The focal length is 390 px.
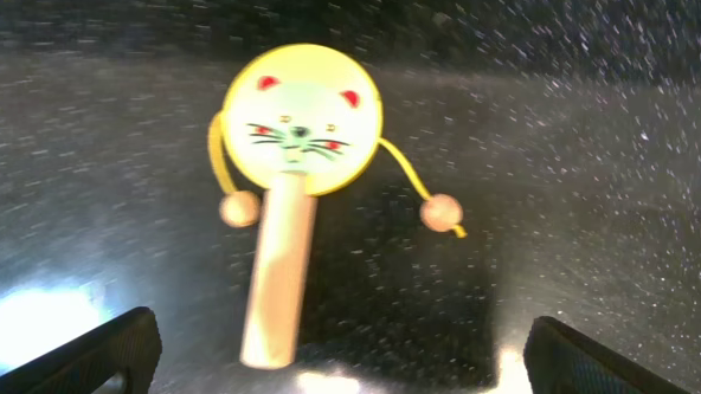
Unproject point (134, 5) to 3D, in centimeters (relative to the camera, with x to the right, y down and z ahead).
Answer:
(-7.7, -6.9, 13.7)

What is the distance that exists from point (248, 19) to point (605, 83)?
12.1cm

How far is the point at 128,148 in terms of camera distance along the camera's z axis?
136mm

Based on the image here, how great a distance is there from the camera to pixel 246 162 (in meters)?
0.122

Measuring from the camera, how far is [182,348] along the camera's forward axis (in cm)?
13.2

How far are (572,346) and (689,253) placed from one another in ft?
0.249

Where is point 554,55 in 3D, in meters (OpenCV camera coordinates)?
(0.067, -0.047, 0.128)

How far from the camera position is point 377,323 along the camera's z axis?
128 mm

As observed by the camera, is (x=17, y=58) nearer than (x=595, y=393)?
No

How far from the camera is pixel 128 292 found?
13.4 centimetres

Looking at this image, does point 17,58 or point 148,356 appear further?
point 17,58

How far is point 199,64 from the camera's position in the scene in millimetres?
135

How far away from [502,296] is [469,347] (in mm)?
20

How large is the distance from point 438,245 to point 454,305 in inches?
0.80

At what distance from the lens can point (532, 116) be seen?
0.128 metres

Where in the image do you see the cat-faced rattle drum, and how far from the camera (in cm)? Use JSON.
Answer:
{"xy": [288, 214], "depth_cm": 11.8}

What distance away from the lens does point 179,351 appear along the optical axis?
0.132m

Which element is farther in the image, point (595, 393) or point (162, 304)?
point (162, 304)
